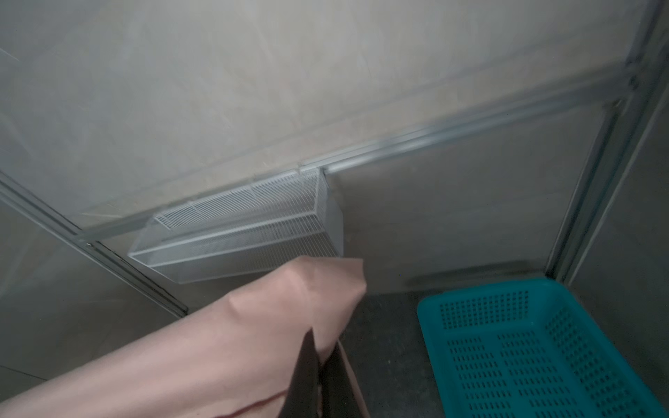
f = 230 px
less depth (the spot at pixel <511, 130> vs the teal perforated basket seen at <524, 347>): The spot at pixel <511, 130>
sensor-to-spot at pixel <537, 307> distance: 480 mm
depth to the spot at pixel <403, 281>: 618 mm
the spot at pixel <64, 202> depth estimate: 584 mm
